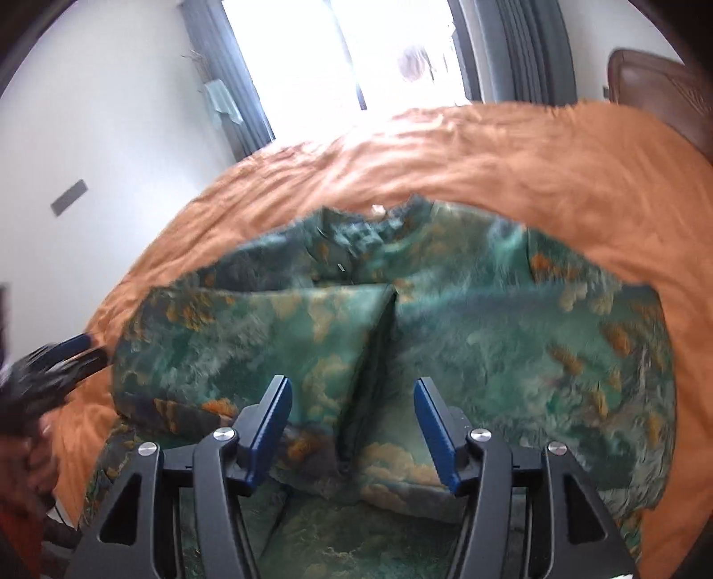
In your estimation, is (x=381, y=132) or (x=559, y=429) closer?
(x=559, y=429)

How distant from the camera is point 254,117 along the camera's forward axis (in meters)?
1.872

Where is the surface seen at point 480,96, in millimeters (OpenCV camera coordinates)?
(1055, -1750, 1589)

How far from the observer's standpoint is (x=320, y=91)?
76.89 inches

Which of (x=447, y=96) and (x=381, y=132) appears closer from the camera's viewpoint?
(x=381, y=132)

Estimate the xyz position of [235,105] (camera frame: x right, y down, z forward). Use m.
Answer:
(-1.002, -1.719, 1.706)

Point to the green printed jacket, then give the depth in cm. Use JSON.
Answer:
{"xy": [513, 339], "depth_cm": 15.9}

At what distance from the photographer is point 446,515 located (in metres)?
0.105

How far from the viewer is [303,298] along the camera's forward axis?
0.685ft

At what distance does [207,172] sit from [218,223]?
1.737 m

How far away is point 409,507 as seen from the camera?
11.4cm

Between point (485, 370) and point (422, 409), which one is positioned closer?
point (422, 409)

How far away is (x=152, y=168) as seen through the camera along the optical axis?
1.257 metres

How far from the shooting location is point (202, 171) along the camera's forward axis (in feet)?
5.550

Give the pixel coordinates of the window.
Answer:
(339, 49)

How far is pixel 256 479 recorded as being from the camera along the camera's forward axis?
6.4 centimetres

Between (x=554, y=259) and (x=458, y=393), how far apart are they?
16.6 cm

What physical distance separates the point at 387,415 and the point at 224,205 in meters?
0.641

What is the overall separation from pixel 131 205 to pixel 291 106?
1.760 metres
